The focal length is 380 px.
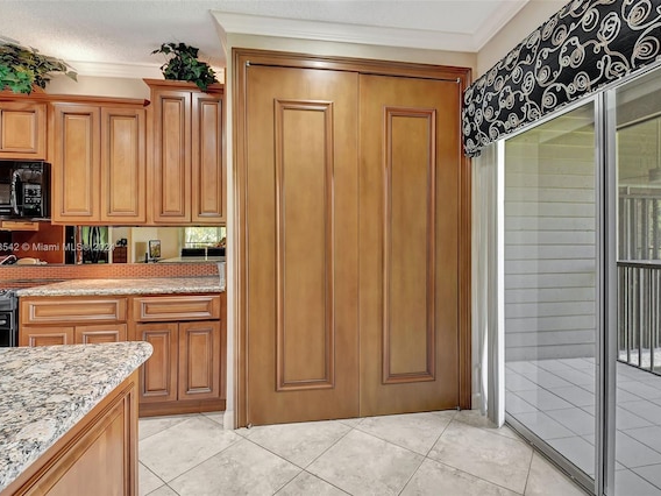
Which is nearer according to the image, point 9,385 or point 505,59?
point 9,385

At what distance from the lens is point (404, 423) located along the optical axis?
2.57m

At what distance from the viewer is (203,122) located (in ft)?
9.61

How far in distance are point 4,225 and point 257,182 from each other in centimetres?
216

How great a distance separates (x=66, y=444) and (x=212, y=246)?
248 centimetres

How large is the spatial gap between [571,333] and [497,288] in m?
0.66

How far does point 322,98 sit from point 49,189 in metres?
2.16

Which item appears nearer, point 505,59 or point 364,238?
point 505,59

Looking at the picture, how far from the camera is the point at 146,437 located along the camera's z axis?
2420mm

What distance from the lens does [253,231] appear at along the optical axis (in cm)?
252

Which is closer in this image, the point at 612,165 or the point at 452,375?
the point at 612,165

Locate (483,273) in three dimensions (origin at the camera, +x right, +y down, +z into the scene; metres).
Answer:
(1.08, 0.18, 2.67)

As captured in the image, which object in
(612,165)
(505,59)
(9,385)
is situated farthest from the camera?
(505,59)

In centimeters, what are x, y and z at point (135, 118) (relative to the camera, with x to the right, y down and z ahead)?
(-148, -98, 293)

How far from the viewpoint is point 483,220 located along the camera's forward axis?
104 inches

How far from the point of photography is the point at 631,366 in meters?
1.82

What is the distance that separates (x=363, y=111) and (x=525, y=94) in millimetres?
1036

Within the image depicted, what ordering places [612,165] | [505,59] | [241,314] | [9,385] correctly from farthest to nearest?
[241,314] → [505,59] → [612,165] → [9,385]

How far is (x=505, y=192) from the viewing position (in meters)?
2.65

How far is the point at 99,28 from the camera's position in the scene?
2.60 m

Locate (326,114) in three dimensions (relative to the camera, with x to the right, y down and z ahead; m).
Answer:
(-0.03, -0.90, 2.58)

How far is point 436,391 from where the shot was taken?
2734 mm

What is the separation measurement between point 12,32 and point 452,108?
121 inches
